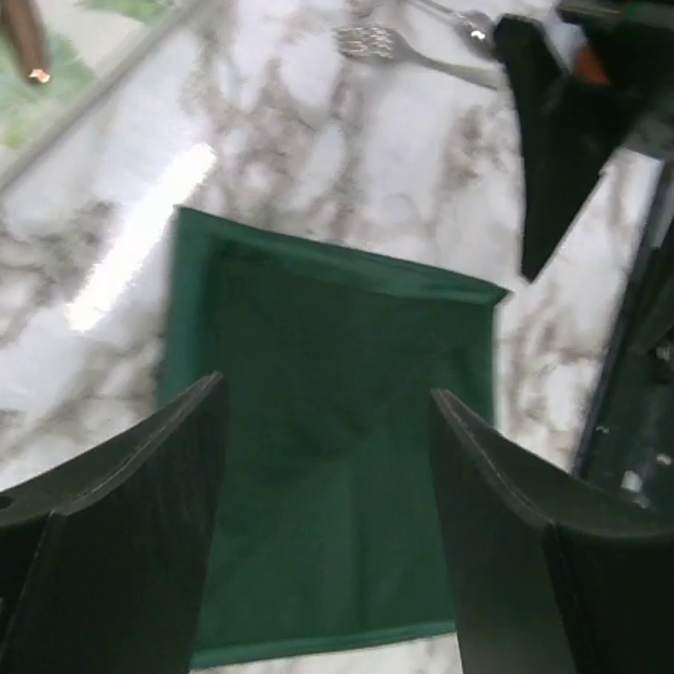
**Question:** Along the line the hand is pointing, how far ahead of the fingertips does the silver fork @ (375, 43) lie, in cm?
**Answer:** 36.0

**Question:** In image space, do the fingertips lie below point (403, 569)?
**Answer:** no

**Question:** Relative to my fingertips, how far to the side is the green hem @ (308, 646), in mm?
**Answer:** 16 left

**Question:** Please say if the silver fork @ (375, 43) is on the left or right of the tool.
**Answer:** right

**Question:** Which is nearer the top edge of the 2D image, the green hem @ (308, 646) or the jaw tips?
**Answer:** the jaw tips

